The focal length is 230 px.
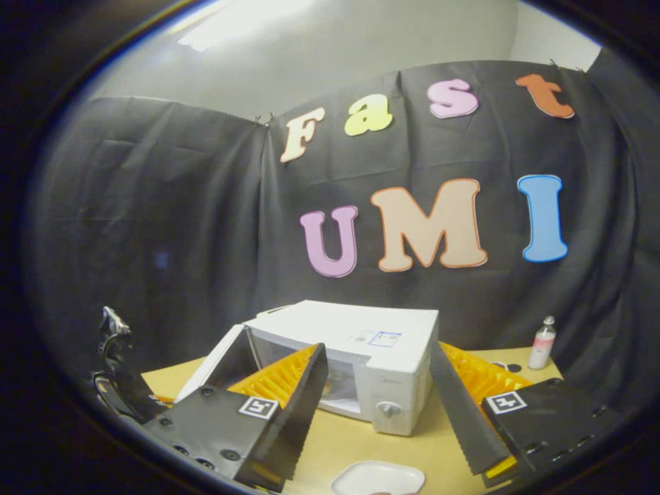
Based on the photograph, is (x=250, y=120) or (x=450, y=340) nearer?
(x=450, y=340)

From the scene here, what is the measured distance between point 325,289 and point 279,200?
52.1 centimetres

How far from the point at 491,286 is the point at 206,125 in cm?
164.6

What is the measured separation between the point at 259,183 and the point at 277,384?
1.277m

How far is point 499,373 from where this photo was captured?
0.076 metres

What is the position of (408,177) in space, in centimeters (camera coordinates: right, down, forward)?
(25.0, -26.5, 68.9)

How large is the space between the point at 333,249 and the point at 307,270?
17.1 cm

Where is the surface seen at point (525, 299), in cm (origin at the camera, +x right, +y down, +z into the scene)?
(57.9, 18.5, 48.6)

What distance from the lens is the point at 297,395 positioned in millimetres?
86

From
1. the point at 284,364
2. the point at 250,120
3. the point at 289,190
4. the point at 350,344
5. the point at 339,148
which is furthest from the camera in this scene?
the point at 250,120

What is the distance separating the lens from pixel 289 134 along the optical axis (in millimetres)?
1040

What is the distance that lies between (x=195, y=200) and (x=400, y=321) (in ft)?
3.740

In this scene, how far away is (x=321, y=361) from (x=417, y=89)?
0.981 metres

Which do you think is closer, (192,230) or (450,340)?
(450,340)

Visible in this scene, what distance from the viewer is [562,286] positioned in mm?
405

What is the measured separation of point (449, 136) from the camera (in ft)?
1.951

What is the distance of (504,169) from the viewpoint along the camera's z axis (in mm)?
500

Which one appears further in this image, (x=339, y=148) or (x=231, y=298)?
(x=231, y=298)

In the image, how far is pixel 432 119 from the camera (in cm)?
61.9

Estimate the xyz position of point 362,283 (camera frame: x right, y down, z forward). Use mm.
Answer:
(115, 148, 814)

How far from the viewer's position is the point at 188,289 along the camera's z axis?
96.8cm

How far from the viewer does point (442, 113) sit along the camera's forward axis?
23.35 inches

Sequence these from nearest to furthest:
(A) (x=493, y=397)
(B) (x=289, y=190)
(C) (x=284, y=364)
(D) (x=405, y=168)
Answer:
(A) (x=493, y=397)
(C) (x=284, y=364)
(D) (x=405, y=168)
(B) (x=289, y=190)
